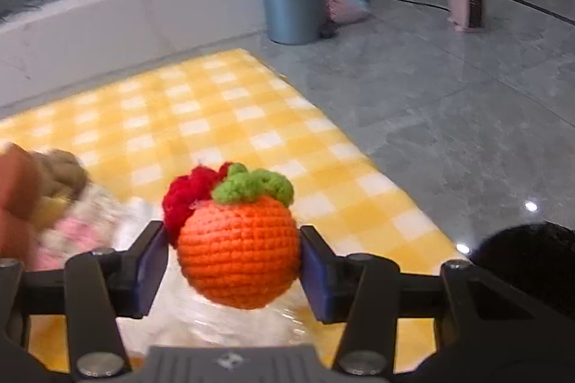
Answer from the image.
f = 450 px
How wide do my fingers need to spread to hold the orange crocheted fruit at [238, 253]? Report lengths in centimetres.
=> 3.2 cm
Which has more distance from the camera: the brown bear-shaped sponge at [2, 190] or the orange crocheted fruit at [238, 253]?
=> the brown bear-shaped sponge
